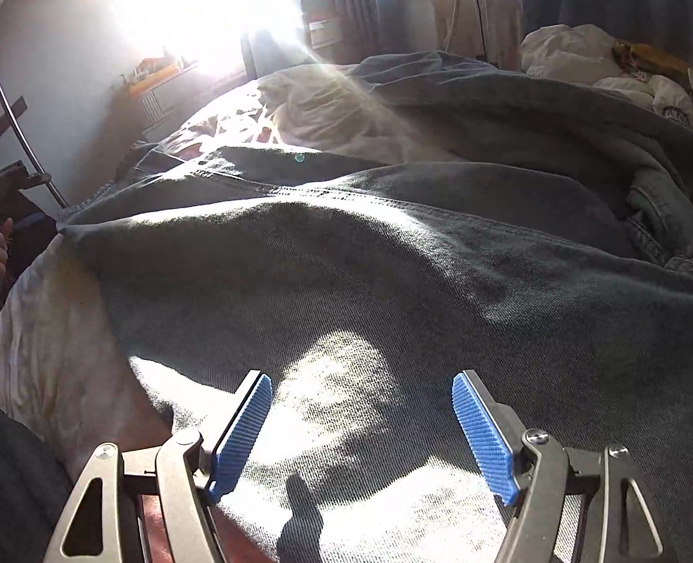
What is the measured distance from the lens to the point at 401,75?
34.3 cm

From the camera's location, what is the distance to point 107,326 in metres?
0.201

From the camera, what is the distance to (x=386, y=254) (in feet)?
0.506

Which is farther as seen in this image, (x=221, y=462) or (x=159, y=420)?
(x=159, y=420)

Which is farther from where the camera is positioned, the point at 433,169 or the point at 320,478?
the point at 433,169

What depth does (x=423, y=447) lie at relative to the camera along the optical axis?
0.111m

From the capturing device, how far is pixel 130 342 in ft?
0.596

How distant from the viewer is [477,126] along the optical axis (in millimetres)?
215

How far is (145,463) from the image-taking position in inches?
2.40

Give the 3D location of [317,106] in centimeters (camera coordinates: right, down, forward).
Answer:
(-4.3, -25.1, 39.0)

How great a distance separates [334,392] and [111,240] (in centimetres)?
24.3

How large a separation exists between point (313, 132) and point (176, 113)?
1020 millimetres

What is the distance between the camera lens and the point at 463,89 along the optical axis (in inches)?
8.51

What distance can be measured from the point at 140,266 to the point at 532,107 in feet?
1.143

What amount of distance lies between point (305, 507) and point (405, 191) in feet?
0.610

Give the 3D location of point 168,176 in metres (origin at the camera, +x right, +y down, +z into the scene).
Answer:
(-0.202, -0.120, 0.292)

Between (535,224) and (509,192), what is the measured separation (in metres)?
0.030

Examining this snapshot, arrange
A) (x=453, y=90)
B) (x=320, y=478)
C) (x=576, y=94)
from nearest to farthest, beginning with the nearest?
(x=320, y=478)
(x=576, y=94)
(x=453, y=90)

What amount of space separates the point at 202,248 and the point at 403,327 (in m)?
0.143

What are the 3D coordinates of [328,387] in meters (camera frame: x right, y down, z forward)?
(-0.008, 0.047, 0.132)

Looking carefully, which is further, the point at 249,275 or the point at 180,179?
the point at 180,179

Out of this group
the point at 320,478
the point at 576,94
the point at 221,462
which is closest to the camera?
the point at 221,462

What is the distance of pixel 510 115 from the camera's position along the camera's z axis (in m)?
0.201
